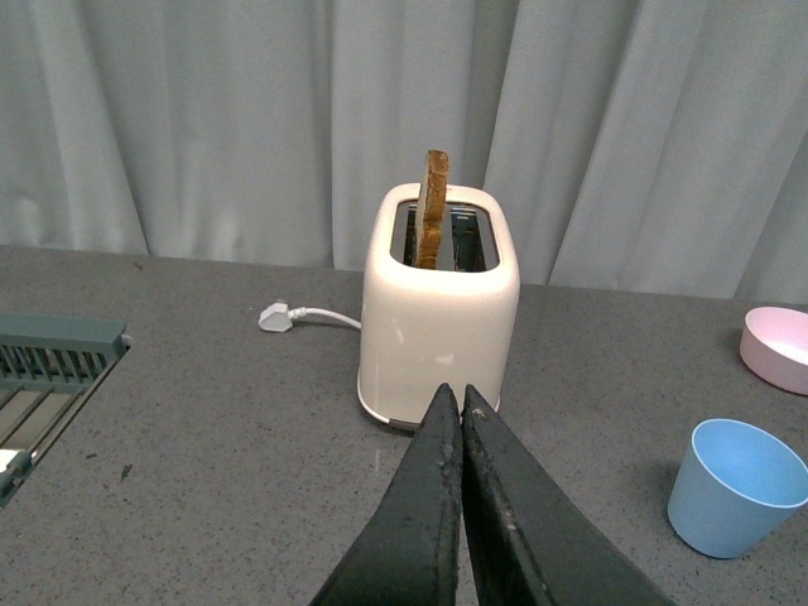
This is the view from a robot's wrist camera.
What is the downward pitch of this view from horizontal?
32°
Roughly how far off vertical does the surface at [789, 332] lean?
40°
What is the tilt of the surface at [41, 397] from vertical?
79°
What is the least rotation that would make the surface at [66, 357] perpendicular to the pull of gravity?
90°
